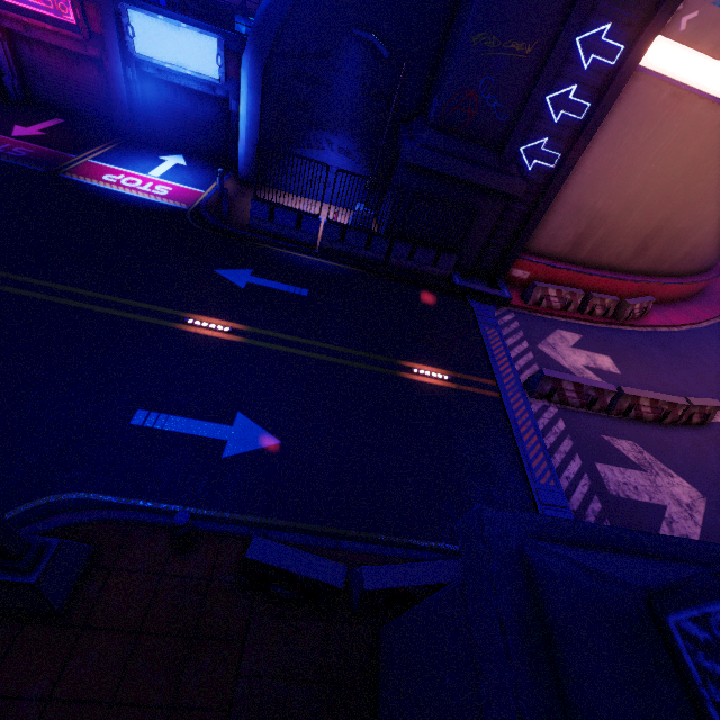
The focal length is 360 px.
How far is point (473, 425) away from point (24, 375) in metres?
10.0

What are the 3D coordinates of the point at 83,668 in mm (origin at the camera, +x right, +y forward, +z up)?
(-3461, 4512, -3870)

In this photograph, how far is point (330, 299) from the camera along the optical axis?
460 inches

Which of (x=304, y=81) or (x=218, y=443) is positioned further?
(x=304, y=81)

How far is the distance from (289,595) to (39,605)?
3.15m

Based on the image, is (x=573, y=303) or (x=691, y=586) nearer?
(x=691, y=586)

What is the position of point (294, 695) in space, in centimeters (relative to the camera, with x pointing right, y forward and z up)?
(-88, 484, -451)

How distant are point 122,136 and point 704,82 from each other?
22471mm

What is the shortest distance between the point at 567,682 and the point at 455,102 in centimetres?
1370

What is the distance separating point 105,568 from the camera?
526 centimetres

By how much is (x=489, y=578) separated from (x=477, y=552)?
0.24m

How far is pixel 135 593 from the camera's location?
5.15 meters

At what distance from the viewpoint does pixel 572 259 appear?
15.8 metres

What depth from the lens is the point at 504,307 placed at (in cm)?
1444

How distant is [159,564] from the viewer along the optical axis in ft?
17.9

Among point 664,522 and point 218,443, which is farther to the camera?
point 664,522

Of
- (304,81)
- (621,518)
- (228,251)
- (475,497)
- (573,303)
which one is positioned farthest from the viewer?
(573,303)

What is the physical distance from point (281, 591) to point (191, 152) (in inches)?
746

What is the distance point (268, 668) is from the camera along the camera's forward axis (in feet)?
16.3

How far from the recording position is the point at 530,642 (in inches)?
95.0

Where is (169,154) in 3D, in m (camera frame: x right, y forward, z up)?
(-8.59, 16.22, 9.25)

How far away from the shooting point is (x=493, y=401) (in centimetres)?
1034

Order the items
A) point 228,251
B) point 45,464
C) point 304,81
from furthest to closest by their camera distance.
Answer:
point 304,81, point 228,251, point 45,464
